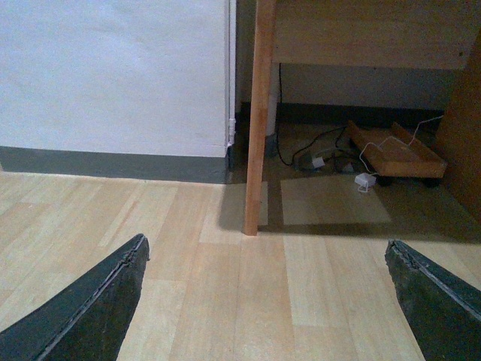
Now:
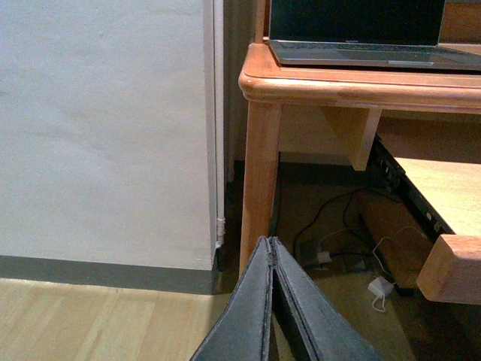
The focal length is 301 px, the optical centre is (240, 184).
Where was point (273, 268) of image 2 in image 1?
on the gripper
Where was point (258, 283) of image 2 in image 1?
on the gripper
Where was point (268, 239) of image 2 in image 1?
on the gripper
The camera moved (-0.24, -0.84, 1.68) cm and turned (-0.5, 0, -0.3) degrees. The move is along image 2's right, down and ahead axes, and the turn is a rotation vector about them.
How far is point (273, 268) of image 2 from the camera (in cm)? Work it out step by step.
In image 1: it moves with the camera, so can't triangulate
Depth by eye ≈ 8.2 cm
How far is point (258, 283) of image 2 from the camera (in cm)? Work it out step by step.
In image 1: it moves with the camera, so can't triangulate
Depth by eye ≈ 7.6 cm
